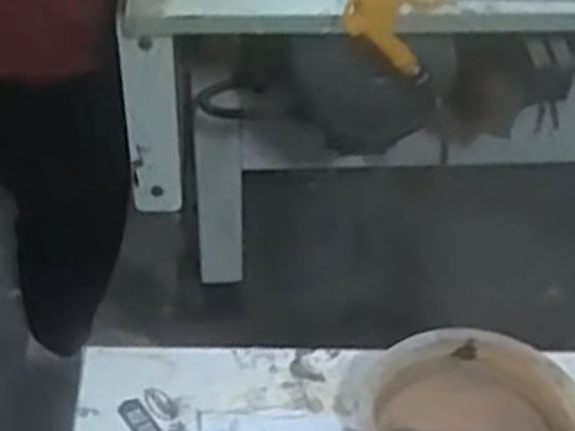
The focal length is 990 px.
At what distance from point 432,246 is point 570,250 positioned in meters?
0.27

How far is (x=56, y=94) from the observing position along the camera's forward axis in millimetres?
1424

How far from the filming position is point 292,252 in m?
2.09

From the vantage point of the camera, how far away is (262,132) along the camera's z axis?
147.1 centimetres

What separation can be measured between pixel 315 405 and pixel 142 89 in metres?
0.49

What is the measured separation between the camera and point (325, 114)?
108.5cm

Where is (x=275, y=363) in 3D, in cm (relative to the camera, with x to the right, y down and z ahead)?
(-0.8, 9.6, 62.9)

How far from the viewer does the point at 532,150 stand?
160.1 centimetres

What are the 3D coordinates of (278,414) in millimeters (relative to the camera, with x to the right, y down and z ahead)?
(-6, 122, 596)

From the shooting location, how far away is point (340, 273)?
81.95 inches

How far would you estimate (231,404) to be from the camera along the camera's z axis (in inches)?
23.55

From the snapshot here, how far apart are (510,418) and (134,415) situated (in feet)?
0.75

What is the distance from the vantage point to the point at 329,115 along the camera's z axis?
1.09m

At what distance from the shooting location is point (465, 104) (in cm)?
138.2

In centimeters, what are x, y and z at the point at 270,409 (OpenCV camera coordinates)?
(-1.1, 12.0, 59.8)

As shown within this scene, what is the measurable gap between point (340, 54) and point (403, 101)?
0.09 metres

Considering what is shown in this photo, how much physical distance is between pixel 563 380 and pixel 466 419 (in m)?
0.06
